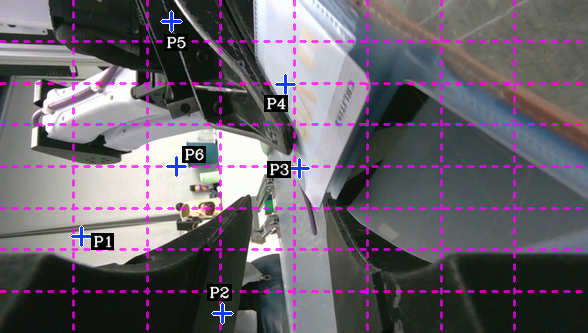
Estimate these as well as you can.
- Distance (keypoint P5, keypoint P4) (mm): 85
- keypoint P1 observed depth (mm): 2487
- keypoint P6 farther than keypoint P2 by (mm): 2700
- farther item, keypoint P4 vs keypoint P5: keypoint P5
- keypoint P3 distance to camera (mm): 140
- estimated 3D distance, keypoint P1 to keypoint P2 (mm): 3048
